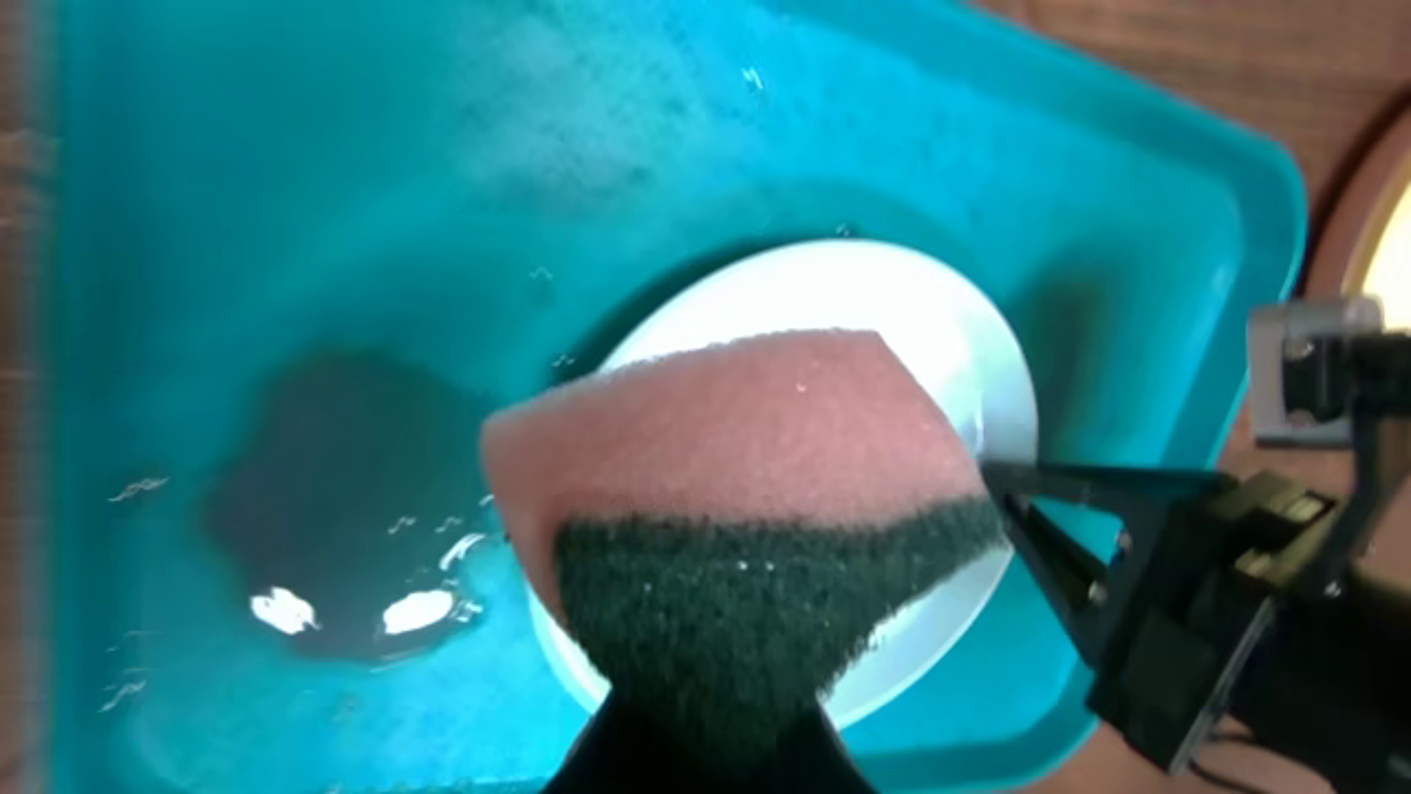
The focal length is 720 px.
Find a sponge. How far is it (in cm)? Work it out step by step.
Location: (737, 484)
Endpoints: (571, 634), (898, 361)
Size in the image = √((898 − 571)² + (634 − 361)²) = 426 px
Actual size ≈ 4.9 cm
Distance from the camera = focal length × actual size ÷ size in the image = 720 × 4.9 ÷ 426 = 8.3 cm
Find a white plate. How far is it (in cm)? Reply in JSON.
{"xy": [830, 283], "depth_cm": 23.6}
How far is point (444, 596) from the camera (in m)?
0.232
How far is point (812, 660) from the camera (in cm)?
7.1
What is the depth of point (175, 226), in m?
0.177
